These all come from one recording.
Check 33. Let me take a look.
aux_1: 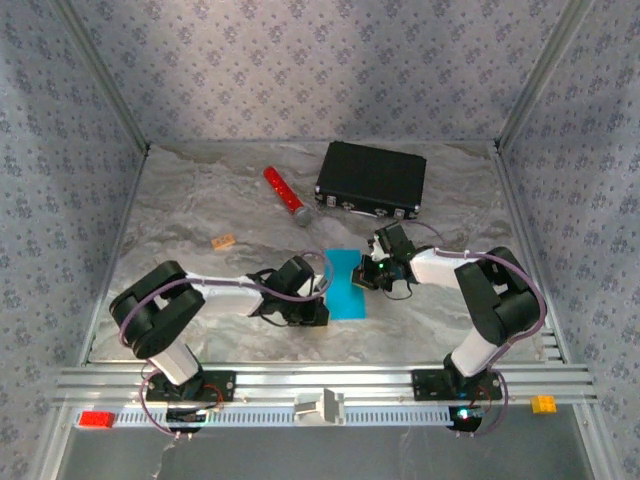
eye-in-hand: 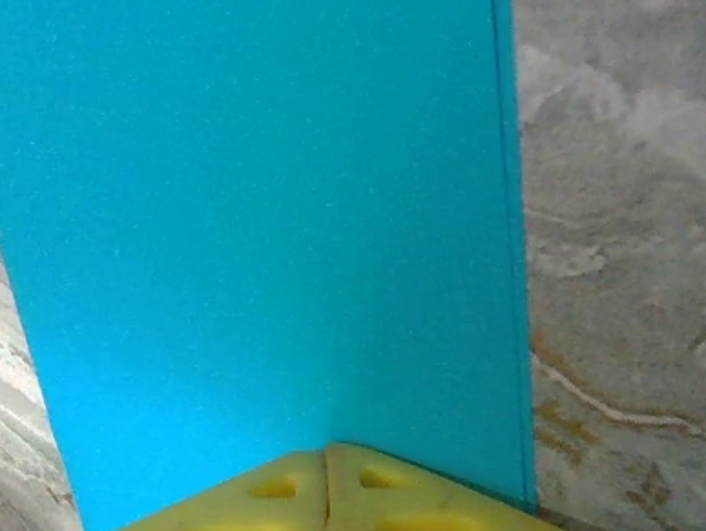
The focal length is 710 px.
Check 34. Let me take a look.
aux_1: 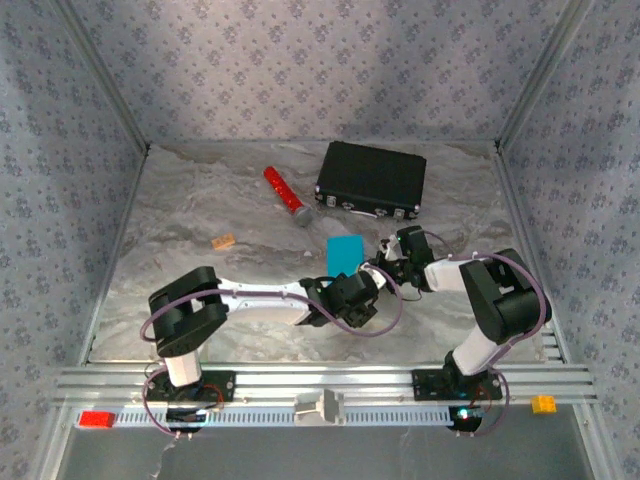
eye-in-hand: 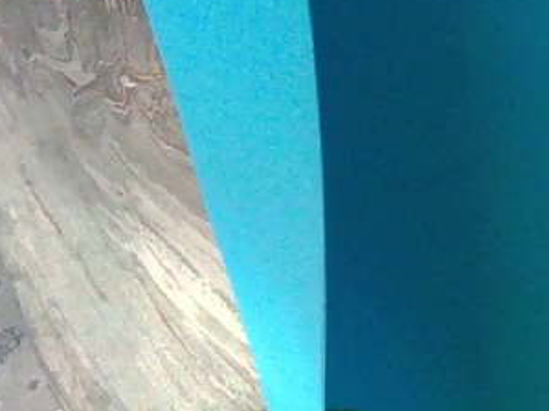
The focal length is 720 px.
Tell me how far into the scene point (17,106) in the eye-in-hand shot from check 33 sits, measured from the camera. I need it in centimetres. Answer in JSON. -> {"value_cm": 11}
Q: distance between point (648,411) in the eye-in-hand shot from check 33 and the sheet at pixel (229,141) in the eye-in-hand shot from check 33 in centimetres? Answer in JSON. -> {"value_cm": 5}
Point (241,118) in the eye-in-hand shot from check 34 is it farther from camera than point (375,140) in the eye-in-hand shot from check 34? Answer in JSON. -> {"value": true}
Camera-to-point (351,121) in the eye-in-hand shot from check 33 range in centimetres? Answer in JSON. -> {"value_cm": 7}
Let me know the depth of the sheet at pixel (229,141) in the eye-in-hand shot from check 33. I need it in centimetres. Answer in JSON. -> {"value_cm": 9}
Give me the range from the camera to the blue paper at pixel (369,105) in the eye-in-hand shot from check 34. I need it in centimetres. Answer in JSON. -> {"value_cm": 7}
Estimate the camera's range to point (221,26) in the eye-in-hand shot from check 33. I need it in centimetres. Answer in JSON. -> {"value_cm": 8}
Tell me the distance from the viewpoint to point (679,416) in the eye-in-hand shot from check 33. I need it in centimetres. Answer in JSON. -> {"value_cm": 7}
